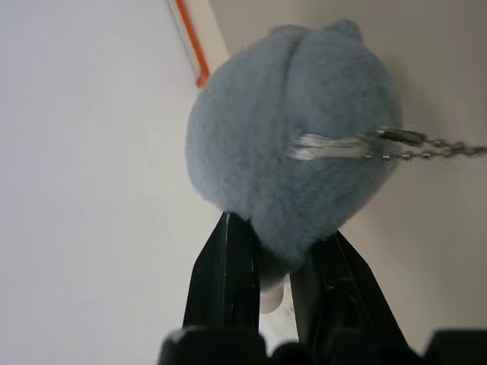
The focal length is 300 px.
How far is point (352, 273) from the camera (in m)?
0.064
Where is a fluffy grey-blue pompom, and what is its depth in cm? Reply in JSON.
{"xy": [293, 132], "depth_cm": 6.7}
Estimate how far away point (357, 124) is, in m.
0.064
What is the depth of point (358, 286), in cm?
6.4
